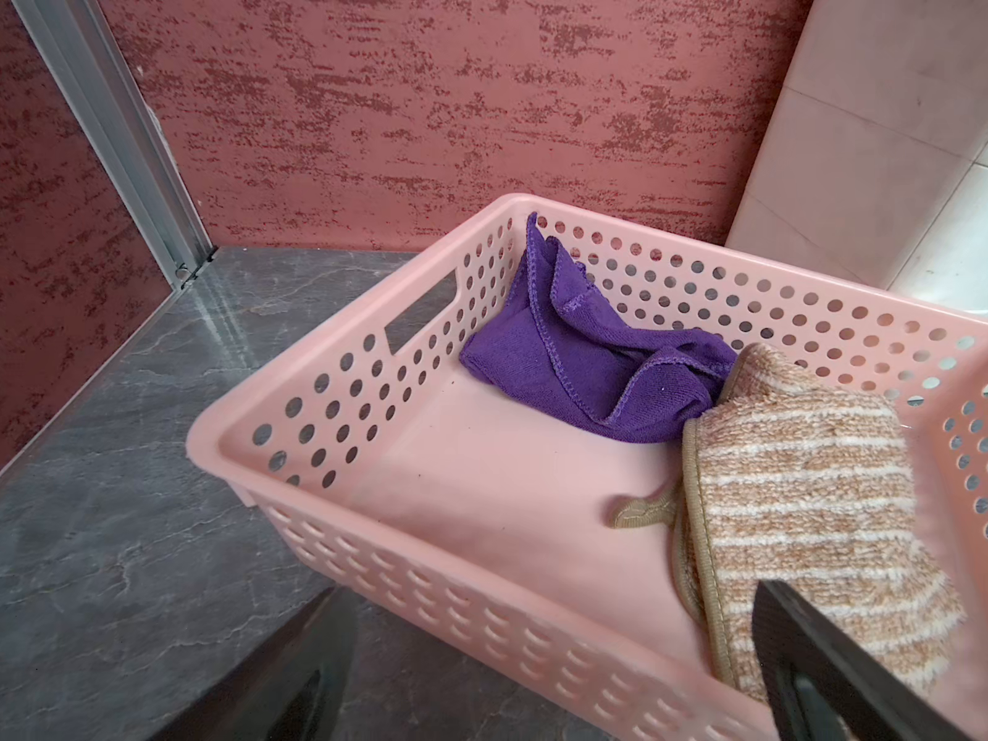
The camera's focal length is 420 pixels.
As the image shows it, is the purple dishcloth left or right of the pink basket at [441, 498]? Right
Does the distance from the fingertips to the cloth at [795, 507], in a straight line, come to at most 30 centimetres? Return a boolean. True
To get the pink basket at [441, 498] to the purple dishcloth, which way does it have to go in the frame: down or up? Up
